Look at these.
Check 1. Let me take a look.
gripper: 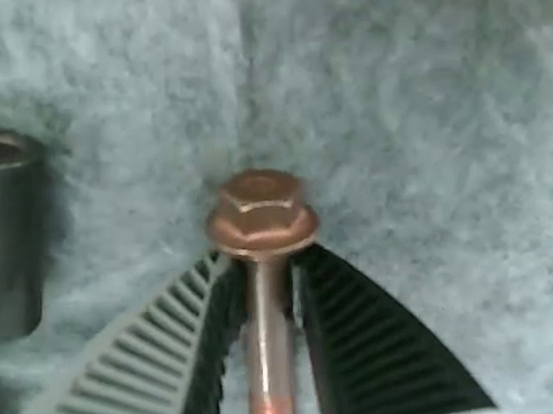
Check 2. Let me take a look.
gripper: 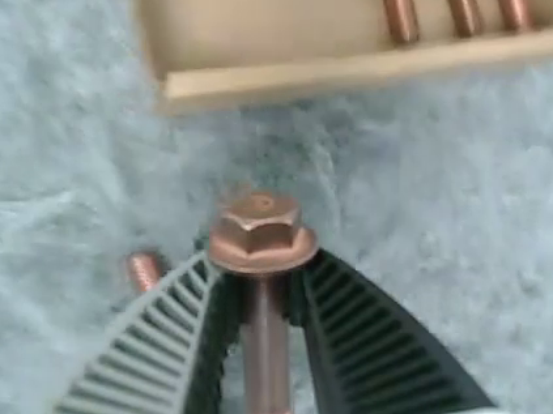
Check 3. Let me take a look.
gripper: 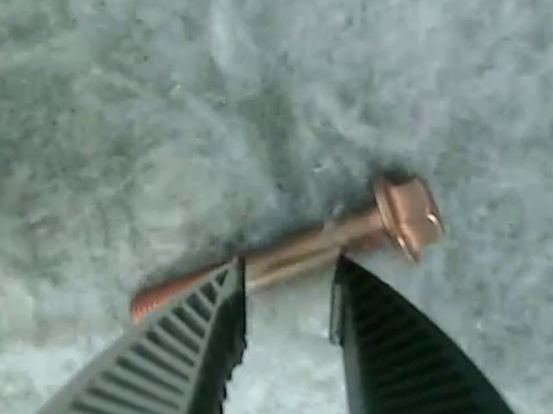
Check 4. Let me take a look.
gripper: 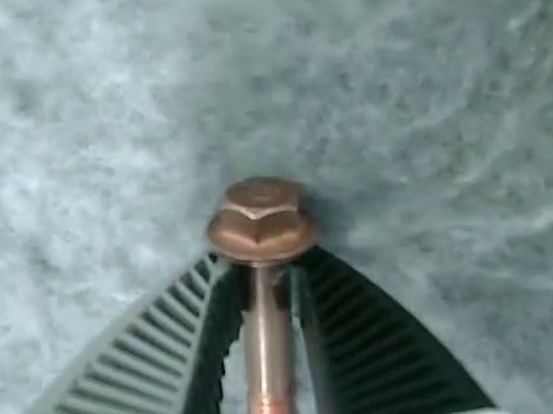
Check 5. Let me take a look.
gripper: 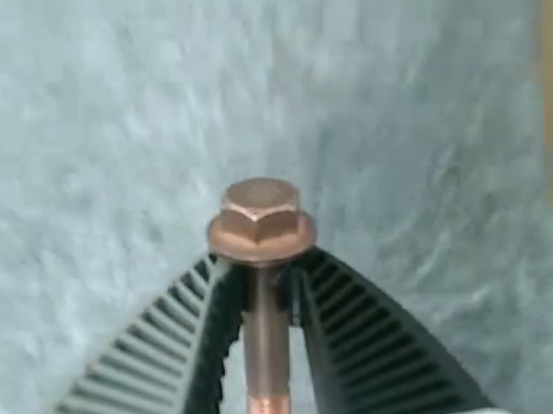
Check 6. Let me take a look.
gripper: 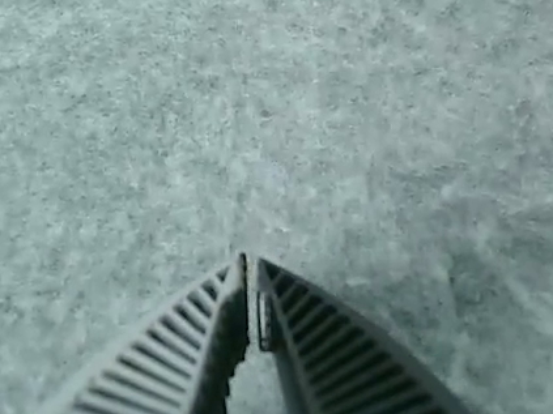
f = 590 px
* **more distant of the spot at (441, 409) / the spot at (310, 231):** the spot at (310, 231)
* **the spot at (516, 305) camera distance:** 0.17 m
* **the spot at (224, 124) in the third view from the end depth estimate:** 0.11 m
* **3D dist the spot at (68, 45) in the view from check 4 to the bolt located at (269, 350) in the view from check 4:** 0.07 m
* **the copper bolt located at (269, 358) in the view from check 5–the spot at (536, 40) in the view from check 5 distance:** 0.12 m
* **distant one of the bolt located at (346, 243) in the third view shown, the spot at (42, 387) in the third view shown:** the spot at (42, 387) in the third view shown
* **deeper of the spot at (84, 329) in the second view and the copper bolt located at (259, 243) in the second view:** the spot at (84, 329) in the second view
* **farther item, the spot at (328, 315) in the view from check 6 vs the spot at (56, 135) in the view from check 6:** the spot at (56, 135) in the view from check 6
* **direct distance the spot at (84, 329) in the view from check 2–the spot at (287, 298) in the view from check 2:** 0.08 m
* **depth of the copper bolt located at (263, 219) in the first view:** 0.11 m
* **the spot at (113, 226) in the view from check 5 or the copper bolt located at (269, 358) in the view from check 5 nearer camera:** the copper bolt located at (269, 358) in the view from check 5
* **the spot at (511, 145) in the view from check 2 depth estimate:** 0.19 m
